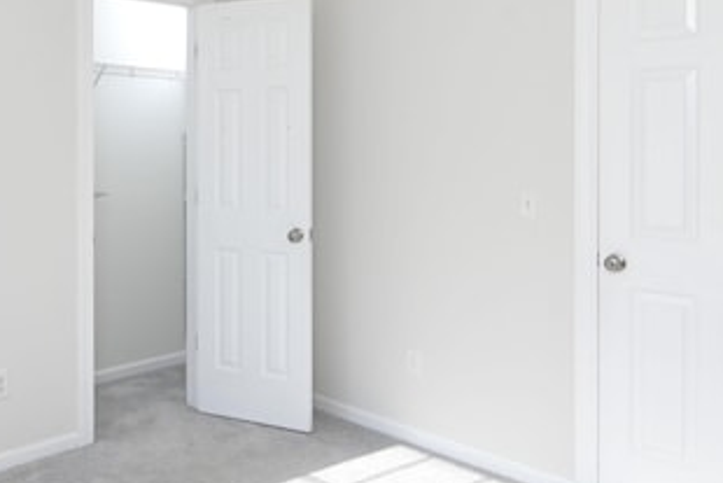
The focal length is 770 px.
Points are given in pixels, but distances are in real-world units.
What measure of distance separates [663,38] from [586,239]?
0.77m

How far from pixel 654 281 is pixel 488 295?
0.66m

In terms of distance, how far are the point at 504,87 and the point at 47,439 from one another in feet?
8.06

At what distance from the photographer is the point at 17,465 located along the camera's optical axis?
315 cm

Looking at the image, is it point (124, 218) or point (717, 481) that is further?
point (124, 218)

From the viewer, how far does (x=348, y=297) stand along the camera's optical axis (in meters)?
3.93

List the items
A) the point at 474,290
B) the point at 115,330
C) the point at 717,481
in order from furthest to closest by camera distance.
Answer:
the point at 115,330
the point at 474,290
the point at 717,481

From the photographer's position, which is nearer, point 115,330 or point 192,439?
point 192,439

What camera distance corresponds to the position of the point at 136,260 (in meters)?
4.59

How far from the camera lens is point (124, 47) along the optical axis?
4.41 m

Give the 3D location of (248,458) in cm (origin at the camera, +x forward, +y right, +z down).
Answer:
(342, -51, 94)

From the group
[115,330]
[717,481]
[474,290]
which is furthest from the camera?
[115,330]

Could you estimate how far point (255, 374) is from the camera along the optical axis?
152 inches

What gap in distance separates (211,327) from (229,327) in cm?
11

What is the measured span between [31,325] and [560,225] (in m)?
2.21

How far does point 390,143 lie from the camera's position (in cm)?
367

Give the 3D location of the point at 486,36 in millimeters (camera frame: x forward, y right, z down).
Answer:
(3297, 506, -863)

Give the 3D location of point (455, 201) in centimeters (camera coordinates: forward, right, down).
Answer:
(346, 39, -18)

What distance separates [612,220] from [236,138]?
69.5 inches

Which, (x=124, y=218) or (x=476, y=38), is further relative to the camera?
(x=124, y=218)

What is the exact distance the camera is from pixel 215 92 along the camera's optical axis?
12.5ft

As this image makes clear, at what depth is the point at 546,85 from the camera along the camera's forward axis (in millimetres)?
3148

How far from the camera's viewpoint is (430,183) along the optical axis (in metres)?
3.54
